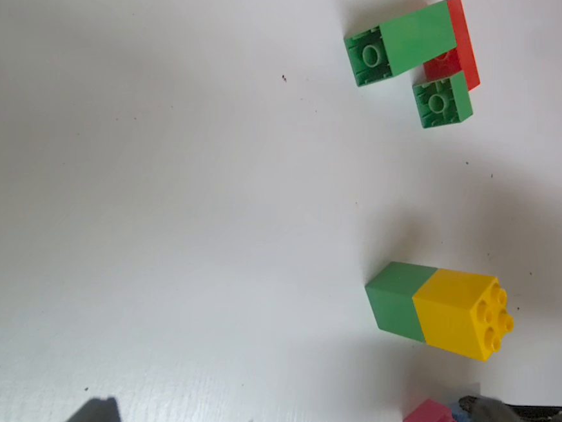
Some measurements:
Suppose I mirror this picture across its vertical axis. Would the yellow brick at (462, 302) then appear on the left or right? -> left
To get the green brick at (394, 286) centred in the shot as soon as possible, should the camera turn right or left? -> right
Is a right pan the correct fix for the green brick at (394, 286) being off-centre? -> yes
